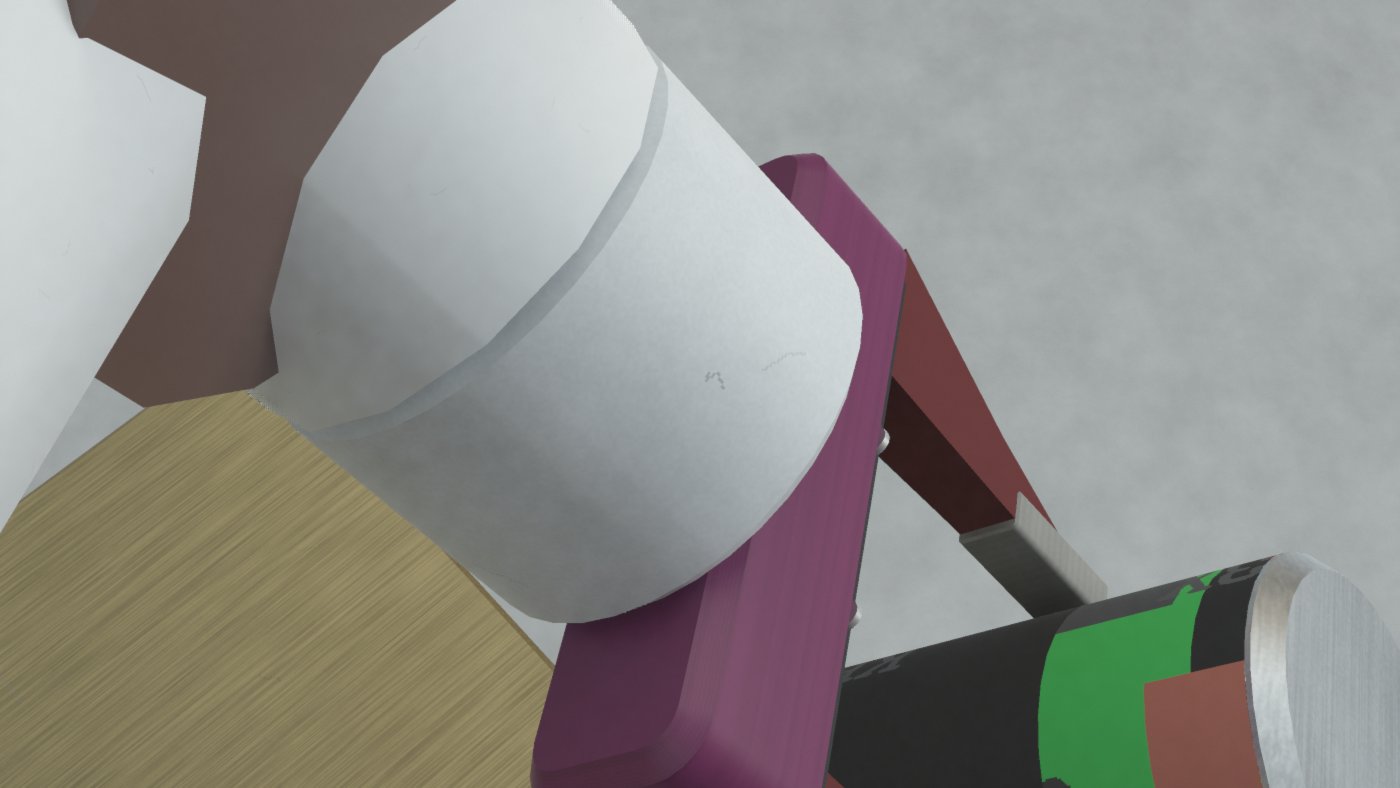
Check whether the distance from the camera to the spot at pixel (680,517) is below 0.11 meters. no
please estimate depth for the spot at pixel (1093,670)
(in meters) 0.329
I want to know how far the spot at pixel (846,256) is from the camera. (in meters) 0.318
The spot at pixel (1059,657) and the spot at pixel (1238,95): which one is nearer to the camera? spot at pixel (1059,657)
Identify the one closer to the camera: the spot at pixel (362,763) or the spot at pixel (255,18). spot at pixel (255,18)
